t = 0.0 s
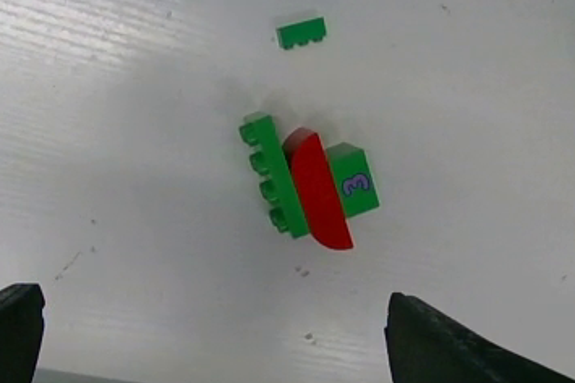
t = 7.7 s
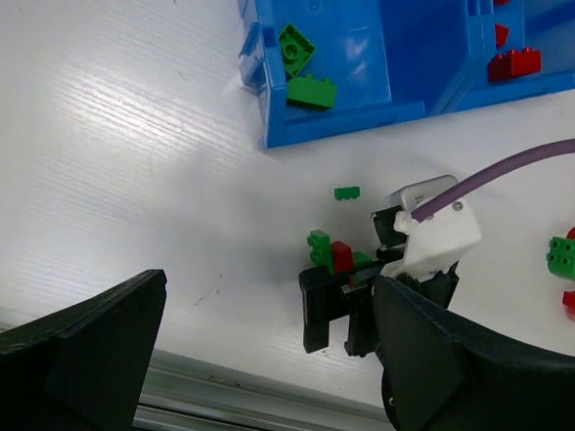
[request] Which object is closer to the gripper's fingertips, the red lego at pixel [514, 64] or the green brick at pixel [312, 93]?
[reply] green brick
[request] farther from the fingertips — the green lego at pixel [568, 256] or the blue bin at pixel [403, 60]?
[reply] green lego
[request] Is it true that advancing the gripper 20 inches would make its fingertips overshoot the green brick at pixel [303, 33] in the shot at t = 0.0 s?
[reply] yes
